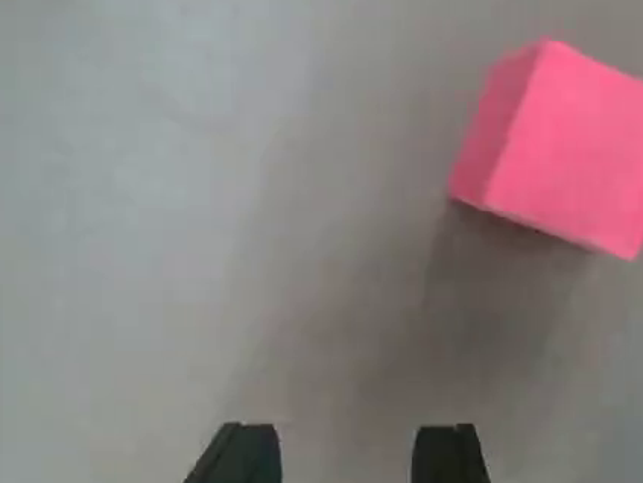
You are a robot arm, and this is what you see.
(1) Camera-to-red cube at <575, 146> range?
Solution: 19.4 centimetres
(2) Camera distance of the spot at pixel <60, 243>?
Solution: 24.8 centimetres
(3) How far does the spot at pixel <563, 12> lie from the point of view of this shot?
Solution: 24.4 centimetres
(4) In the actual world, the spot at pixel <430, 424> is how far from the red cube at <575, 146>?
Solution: 14.2 centimetres
